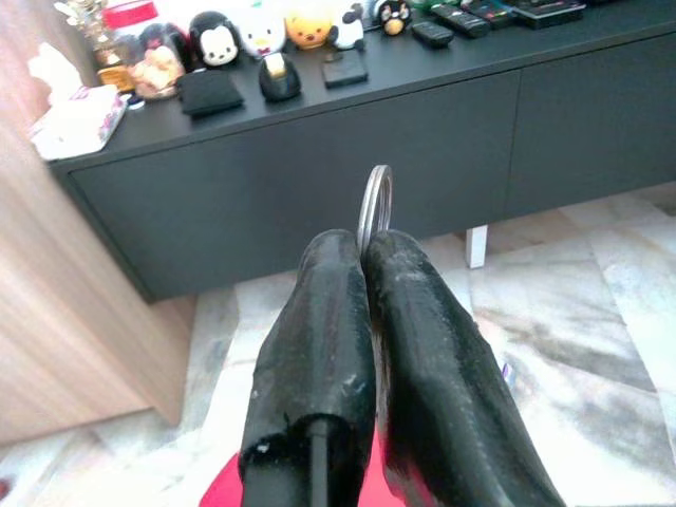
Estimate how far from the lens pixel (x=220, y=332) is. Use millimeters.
1119 millimeters.
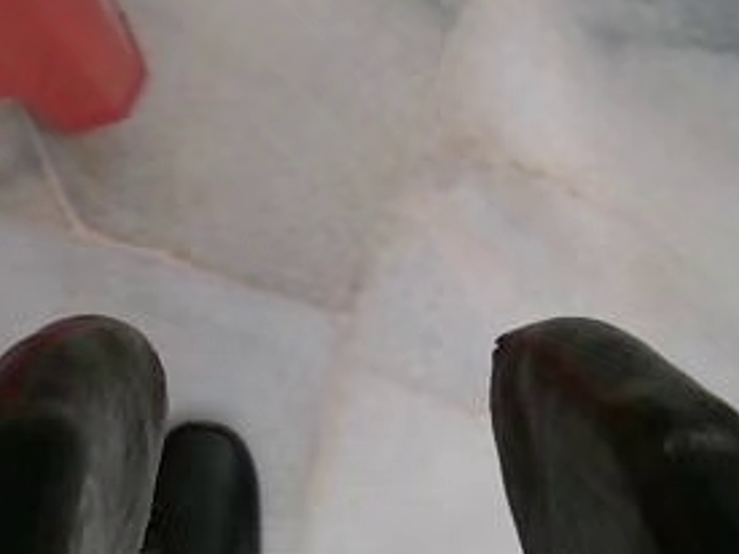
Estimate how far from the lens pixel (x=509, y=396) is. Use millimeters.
103 millimeters.
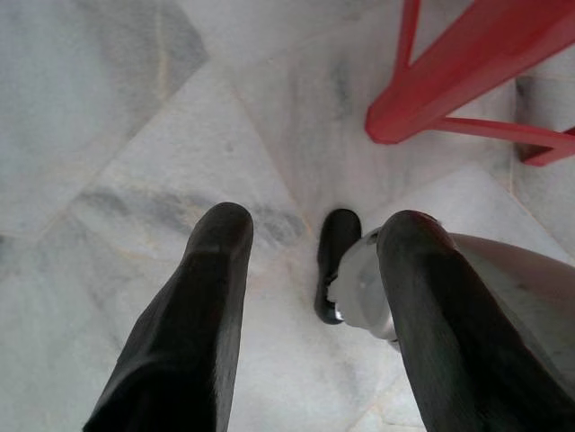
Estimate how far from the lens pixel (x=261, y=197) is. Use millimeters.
646 millimeters.
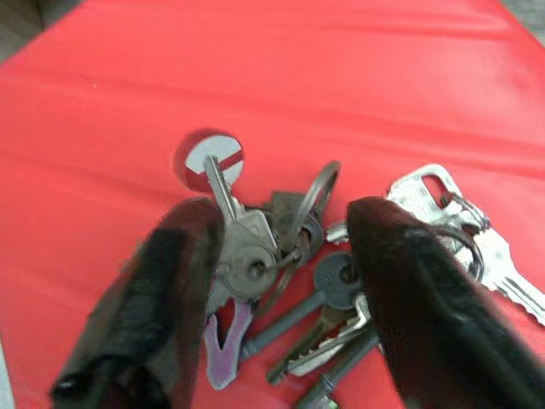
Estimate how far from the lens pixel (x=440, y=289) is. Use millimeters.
57 millimeters.
